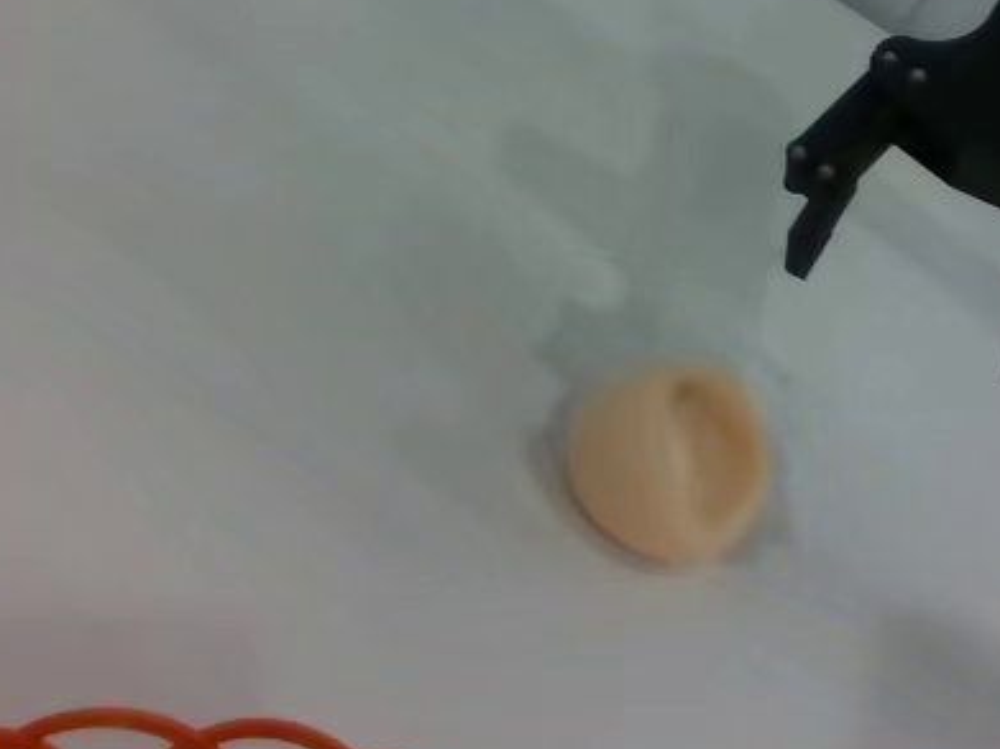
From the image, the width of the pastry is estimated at 6.3 centimeters.
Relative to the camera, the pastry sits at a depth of 45.1 centimeters.
